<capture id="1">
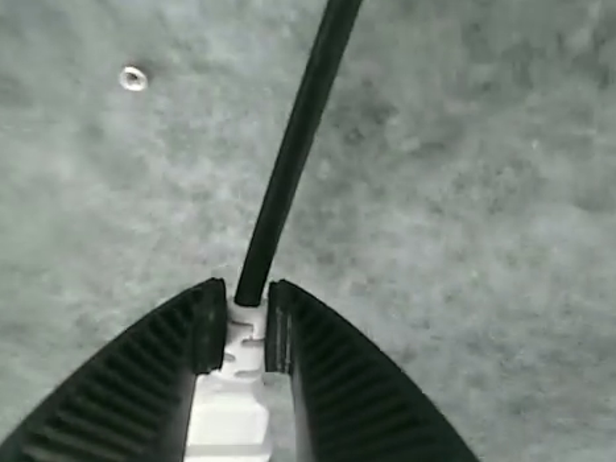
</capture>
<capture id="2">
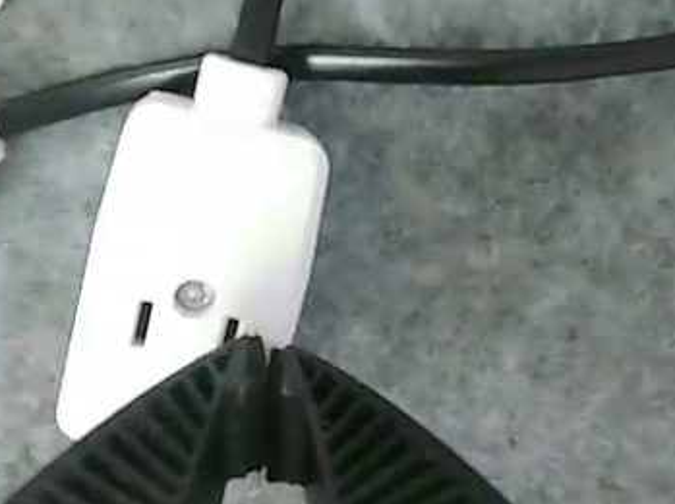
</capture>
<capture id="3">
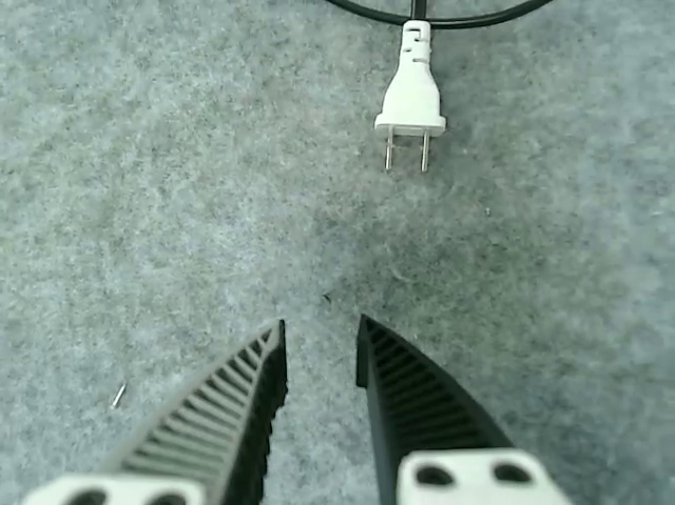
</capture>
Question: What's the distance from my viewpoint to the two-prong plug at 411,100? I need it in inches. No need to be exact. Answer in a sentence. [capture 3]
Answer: Relative to the camera, the two-prong plug at 411,100 sits at a depth of 5 in.

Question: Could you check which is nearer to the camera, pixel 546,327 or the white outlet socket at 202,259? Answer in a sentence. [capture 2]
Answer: Between pixel 546,327 and the white outlet socket at 202,259, the one more in the foreground is the white outlet socket at 202,259.

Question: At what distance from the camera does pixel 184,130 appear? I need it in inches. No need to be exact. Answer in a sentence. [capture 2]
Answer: The depth of pixel 184,130 is 5 in.

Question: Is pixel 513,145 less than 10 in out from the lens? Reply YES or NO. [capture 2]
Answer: YES

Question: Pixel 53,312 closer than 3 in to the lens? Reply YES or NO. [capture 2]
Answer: NO

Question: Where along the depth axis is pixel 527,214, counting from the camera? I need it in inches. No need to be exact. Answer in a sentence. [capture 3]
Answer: In camera coordinates, pixel 527,214 has a depth of 6 in.

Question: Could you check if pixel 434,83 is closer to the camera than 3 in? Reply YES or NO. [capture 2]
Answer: NO

